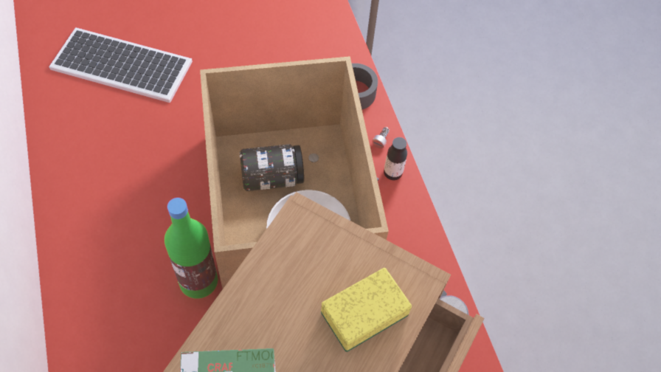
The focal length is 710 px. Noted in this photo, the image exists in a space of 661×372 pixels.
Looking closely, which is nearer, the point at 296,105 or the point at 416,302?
the point at 416,302

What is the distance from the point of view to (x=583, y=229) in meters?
2.465

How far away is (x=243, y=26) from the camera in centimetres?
175.0

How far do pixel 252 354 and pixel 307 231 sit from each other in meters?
0.286

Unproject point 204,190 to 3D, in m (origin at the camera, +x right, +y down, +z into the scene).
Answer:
(-0.268, 0.009, 1.504)

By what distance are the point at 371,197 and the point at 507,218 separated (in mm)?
1298

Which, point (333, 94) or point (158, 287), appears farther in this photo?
point (333, 94)

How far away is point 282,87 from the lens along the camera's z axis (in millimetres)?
1461

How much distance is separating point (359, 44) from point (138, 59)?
1.744ft

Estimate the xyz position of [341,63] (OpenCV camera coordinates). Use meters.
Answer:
(0.023, -0.248, 1.424)

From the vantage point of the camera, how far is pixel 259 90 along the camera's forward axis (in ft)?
4.782

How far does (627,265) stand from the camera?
7.875 feet

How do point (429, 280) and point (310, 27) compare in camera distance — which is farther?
point (310, 27)

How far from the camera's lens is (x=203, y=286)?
133.9 cm

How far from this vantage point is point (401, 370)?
95.3cm

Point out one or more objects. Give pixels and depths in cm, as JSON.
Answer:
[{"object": "sponge", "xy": [365, 309], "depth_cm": 87.3}, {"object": "bolt", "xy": [381, 138], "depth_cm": 155.7}, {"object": "keyboard", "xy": [122, 64], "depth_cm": 164.9}, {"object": "bottle", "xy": [189, 252], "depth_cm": 121.4}]

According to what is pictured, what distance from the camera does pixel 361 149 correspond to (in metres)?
1.347

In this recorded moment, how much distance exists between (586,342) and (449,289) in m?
1.062
